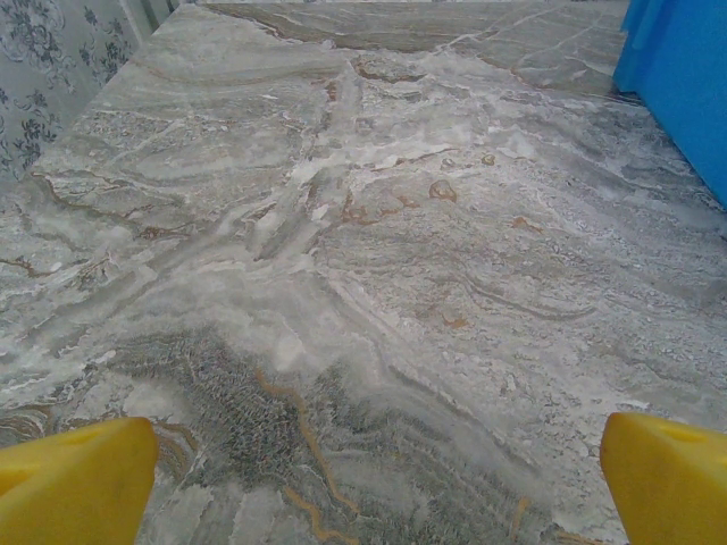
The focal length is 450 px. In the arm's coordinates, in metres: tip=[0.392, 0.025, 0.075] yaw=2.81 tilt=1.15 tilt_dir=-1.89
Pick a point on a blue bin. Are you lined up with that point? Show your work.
Blue bin: at (673, 63)
Going straight down, the gripper lands at: (383, 506)
Error right in the image ≈ 0.148 m
Error up in the image ≈ 0.190 m
Image right, in the arm's axes = (cos(yaw), sin(yaw)) = (cos(2.81), sin(2.81)) = (-0.946, 0.326)
Image up, in the arm's axes = (-sin(yaw), cos(yaw)) = (-0.326, -0.946)
Move = error right * image right + error up * image up = 0.148 * (-0.946, 0.326) + 0.190 * (-0.326, -0.946) = (-0.202, -0.131) m
New position = tip + move = (0.392, 0.025) + (-0.202, -0.131) = (0.190, -0.106) m
Distance to move = sqrt((-0.202)^2 + (-0.131)^2) = 0.241 m
Lined up (within 0.02 m)? 0.241 >= 0.02, so no
